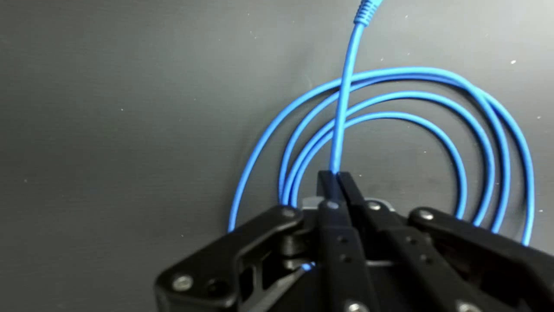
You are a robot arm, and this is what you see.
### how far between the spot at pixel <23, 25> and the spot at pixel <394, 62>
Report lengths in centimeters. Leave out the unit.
32.7

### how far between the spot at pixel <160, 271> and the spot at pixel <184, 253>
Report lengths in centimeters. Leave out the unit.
3.2

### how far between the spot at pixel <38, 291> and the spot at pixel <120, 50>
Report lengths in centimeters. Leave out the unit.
25.3

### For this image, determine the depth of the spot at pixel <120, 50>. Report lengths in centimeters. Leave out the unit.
28.0

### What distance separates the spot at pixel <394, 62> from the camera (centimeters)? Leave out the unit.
29.0

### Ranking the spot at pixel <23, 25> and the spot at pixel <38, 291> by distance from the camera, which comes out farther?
spot at pixel <38, 291>

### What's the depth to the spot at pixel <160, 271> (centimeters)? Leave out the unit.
32.0

